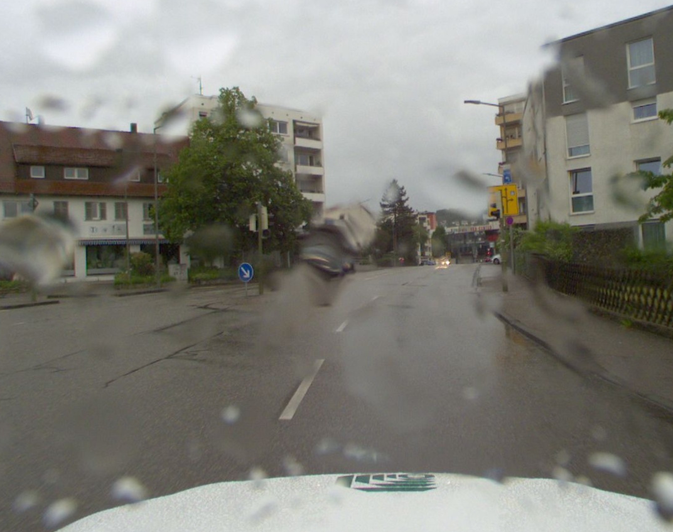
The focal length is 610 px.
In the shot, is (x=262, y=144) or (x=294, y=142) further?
(x=294, y=142)

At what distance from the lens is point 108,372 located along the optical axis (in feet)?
27.1

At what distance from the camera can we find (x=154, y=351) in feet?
33.0

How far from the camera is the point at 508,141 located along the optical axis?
65130mm

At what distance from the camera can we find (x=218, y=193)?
152ft

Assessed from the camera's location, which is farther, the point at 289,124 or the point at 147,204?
the point at 289,124

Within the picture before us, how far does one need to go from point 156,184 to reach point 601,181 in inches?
1393

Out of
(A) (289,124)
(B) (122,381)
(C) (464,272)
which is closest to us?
(B) (122,381)

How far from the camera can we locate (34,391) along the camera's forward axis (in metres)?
7.16

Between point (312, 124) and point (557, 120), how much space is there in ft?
118

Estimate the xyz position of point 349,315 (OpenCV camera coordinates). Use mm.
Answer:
(353, 1120, 14149)

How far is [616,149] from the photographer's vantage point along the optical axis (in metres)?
28.4

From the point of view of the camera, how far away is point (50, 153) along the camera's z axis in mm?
48247

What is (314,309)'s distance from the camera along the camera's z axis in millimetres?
16370

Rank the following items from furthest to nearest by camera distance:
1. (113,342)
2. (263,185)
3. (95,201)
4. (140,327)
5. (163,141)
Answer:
(163,141) > (95,201) > (263,185) > (140,327) > (113,342)

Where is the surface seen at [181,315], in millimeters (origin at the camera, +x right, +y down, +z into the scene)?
(-3929, 1240, 16086)

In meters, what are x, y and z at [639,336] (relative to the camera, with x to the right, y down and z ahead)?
(4.43, 1.00, 8.63)

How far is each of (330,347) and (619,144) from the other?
24.6m

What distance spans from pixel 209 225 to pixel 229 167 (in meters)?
4.32

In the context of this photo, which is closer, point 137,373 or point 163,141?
point 137,373

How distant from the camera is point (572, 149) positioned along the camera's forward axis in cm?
3038

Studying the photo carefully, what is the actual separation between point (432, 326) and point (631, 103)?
22.5 m

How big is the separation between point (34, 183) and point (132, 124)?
37.3ft
